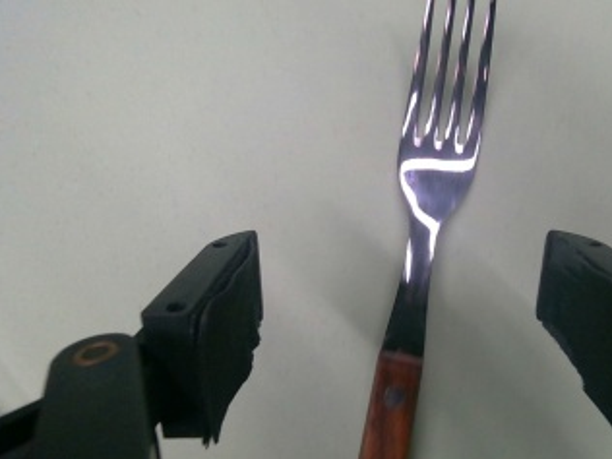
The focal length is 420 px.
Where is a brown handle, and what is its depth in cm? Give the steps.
Location: (396, 382)
Opposite edges: (370, 407), (412, 414)
Size in pixels = √((412 - 370)² + (414 - 407)²) = 43 px
True size ≈ 1.3 cm
Depth = focal length × true size / size in pixels = 420 × 1.3 / 43 = 12.7 cm
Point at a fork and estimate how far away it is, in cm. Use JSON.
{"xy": [436, 152], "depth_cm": 13.6}
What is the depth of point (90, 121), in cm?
15.5
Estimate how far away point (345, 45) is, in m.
0.14
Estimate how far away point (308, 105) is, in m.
0.14
